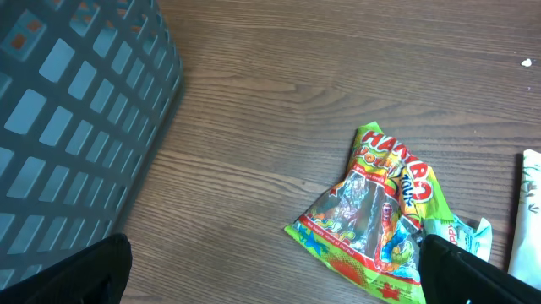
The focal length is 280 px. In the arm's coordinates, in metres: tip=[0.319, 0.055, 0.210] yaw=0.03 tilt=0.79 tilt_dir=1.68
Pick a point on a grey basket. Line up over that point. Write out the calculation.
Grey basket: pixel (93, 87)
Where the gripper would land: (286, 249)
Error right in the image ≈ -0.140 m
Error up in the image ≈ 0.113 m
Image right, in the arm's axes = (cos(yaw), sin(yaw)) = (cos(0.03), sin(0.03)) = (1.000, 0.030)
Image up, in the arm's axes = (-sin(yaw), cos(yaw)) = (-0.030, 1.000)
Move = error right × image right + error up × image up = -0.140 × (1.000, 0.030) + 0.113 × (-0.030, 1.000) = (-0.143, 0.109) m
New position = tip + move = (0.319, 0.055) + (-0.143, 0.109) = (0.176, 0.164) m
Distance to move = √((-0.143)² + 0.109²) = 0.180 m
Lined up to begin with (within 0.02 m)? 0.180 ≥ 0.02, so no
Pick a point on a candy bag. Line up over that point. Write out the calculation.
Candy bag: pixel (357, 229)
Where the gripper would land: (286, 249)
Error right in the image ≈ 0.071 m
Error up in the image ≈ 0.020 m
Image right, in the arm's axes = (cos(yaw), sin(yaw)) = (cos(0.03), sin(0.03)) = (1.000, 0.030)
Image up, in the arm's axes = (-sin(yaw), cos(yaw)) = (-0.030, 1.000)
Move = error right × image right + error up × image up = 0.071 × (1.000, 0.030) + 0.020 × (-0.030, 1.000) = (0.070, 0.022) m
New position = tip + move = (0.319, 0.055) + (0.070, 0.022) = (0.389, 0.077) m
Distance to move = √(0.070² + 0.022²) = 0.073 m
Lined up to begin with (within 0.02 m)? 0.073 ≥ 0.02, so no
